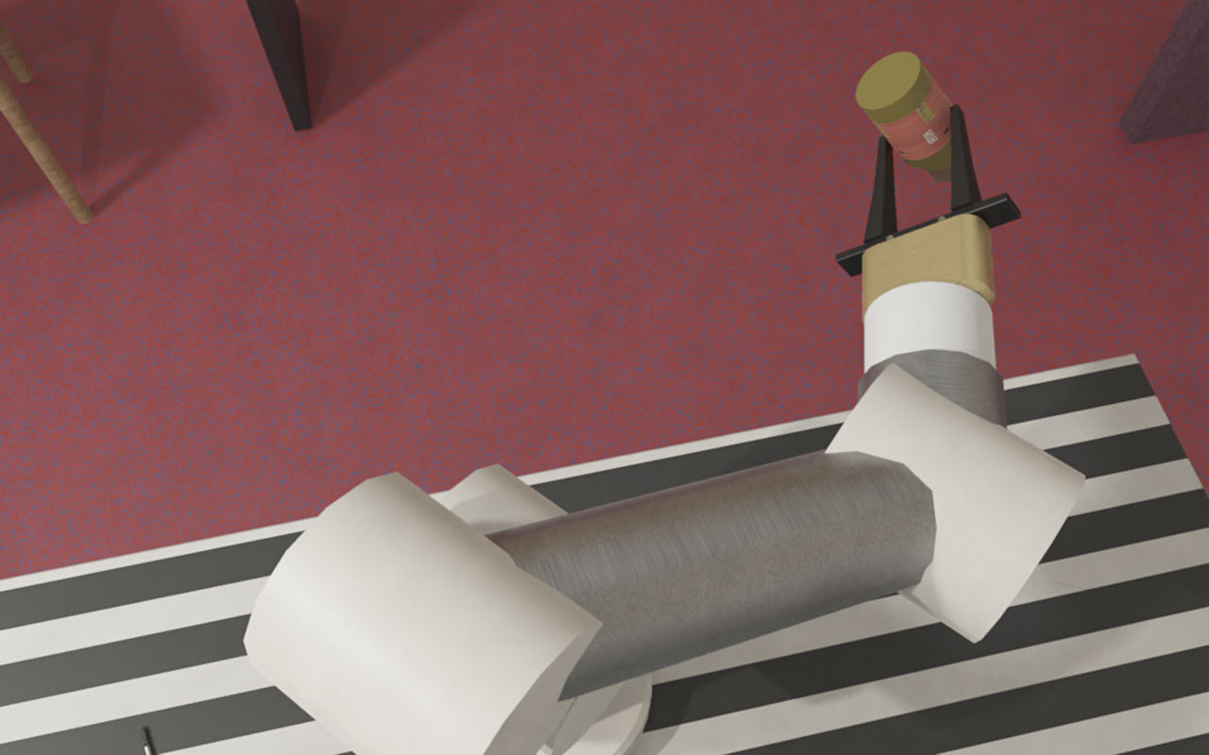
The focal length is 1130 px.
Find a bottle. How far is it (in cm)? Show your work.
Pixel: (910, 112)
Edges: (889, 140), (945, 96)
Span in pixels = sqrt((945 - 889)^2 + (140 - 96)^2) = 71 px
Actual span ≈ 4.3 cm
Distance = focal length * actual span / span in pixels = 1130 * 4.3 / 71 = 68.4 cm
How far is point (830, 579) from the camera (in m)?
0.528
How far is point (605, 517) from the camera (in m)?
0.505
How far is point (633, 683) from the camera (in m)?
0.705
